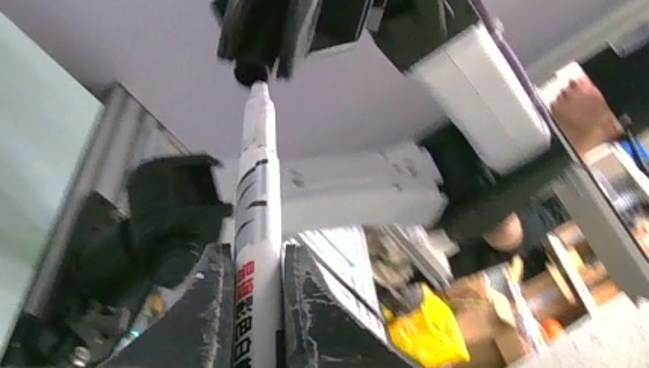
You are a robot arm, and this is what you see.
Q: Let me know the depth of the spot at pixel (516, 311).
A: 166.2 inches.
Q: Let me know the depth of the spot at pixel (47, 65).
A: 27.1 inches.
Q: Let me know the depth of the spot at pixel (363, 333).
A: 3.6 inches.
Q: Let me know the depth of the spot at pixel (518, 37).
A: 30.2 inches.
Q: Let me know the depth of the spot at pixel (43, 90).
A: 25.9 inches.
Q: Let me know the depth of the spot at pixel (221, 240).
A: 19.4 inches.
